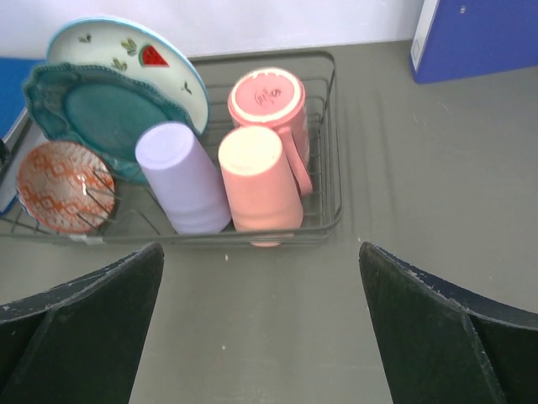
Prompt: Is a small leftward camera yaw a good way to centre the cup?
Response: yes

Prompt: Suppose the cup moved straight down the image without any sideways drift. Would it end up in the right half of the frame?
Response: no

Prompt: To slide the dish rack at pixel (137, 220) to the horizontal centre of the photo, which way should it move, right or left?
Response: right

